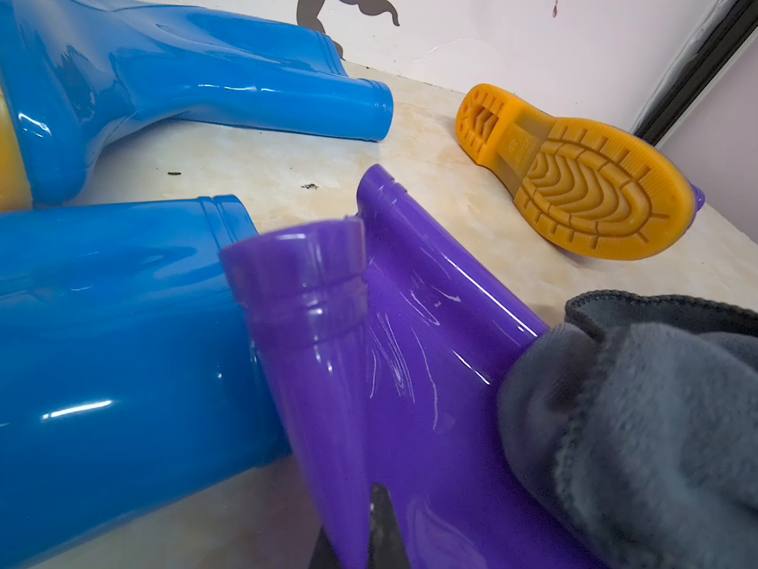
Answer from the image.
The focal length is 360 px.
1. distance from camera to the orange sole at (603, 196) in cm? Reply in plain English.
Seen from the camera, the orange sole at (603, 196) lies at a depth of 26.6 centimetres.
